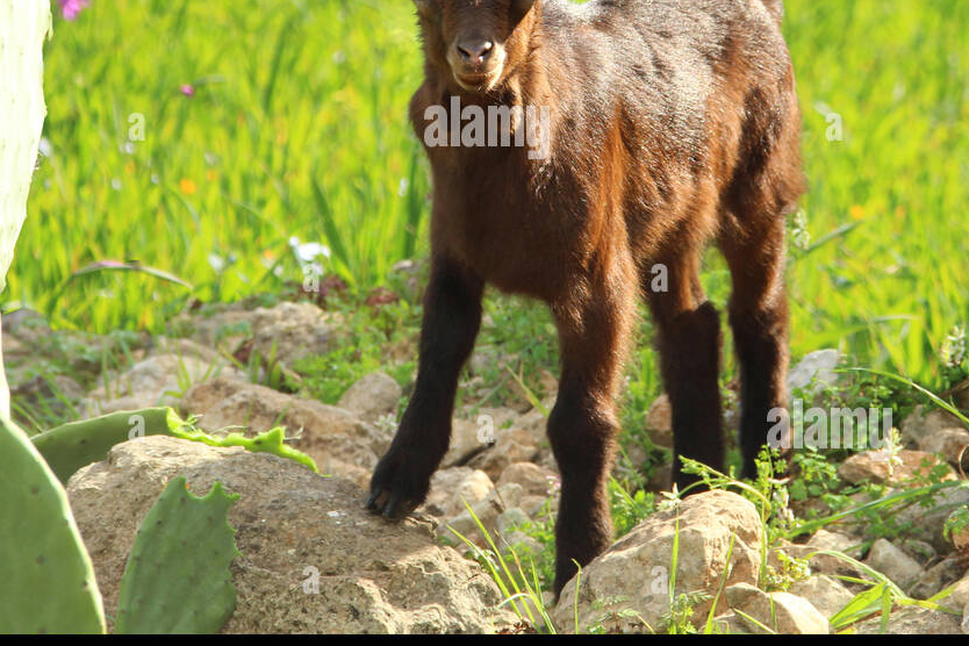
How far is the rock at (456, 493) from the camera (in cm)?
366.4
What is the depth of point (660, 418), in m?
4.20
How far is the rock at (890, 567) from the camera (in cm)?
324.2
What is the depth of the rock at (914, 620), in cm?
292.0
